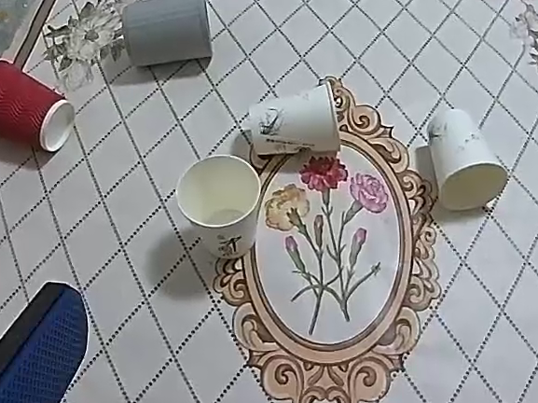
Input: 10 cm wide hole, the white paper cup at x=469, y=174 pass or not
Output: Yes.
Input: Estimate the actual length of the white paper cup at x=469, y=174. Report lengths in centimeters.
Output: About 10.5 cm.
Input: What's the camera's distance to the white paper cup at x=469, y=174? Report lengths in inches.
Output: About 21.6 in.
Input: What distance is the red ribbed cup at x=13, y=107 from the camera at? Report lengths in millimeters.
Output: About 570 mm.
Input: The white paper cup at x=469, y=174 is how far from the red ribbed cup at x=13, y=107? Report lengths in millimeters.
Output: About 489 mm.
